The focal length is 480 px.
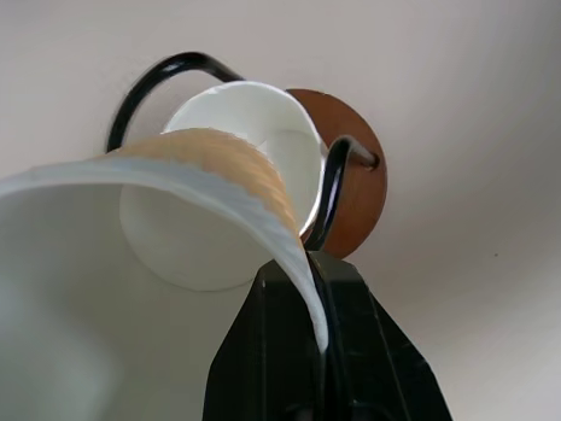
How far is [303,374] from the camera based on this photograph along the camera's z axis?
0.198 feet

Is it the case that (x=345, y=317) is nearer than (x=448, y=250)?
Yes

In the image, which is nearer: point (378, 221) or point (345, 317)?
point (345, 317)

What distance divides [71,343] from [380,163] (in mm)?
192

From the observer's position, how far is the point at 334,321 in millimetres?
67

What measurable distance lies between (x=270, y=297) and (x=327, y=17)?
234 mm

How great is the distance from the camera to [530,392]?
0.837ft

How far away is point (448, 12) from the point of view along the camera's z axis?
0.255m

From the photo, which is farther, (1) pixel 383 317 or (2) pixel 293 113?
(2) pixel 293 113

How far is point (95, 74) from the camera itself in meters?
0.300

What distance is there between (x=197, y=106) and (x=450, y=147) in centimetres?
13.2

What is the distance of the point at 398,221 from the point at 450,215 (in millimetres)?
27

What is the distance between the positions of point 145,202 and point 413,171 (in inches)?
6.46

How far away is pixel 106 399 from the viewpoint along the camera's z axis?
103 millimetres

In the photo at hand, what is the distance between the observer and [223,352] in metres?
0.064

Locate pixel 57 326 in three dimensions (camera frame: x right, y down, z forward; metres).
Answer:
(-0.049, 0.026, 0.100)

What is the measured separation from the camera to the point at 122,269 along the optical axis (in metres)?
0.132

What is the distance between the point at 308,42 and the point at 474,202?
0.126 m

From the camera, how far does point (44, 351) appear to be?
0.096 m

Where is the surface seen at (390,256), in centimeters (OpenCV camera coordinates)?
(5.9, 2.5, 26.3)

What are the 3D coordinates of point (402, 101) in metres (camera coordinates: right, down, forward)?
(0.064, -0.058, 0.259)
